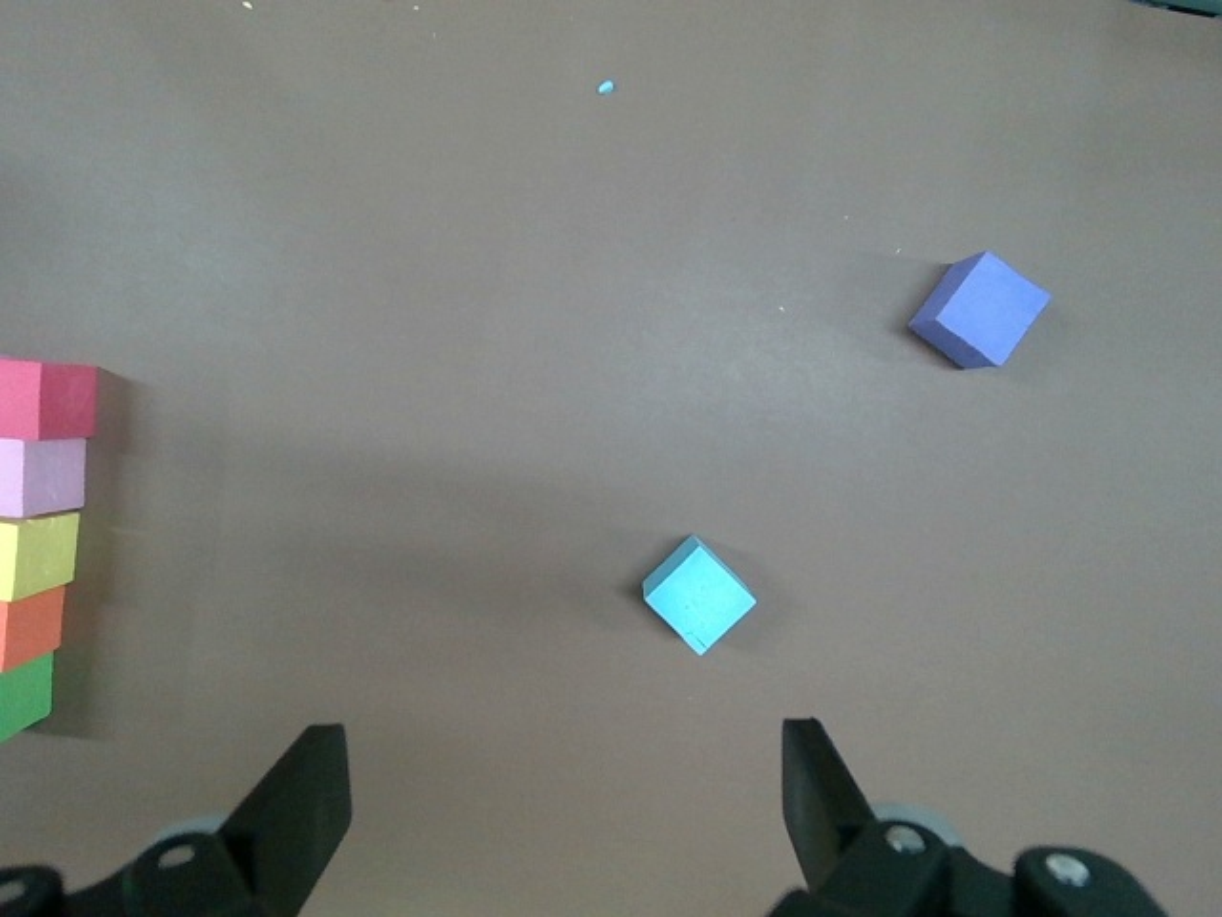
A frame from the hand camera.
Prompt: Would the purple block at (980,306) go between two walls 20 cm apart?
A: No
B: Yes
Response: B

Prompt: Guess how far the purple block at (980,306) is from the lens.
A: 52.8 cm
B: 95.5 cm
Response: A

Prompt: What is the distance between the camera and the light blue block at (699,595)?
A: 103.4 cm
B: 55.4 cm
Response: B

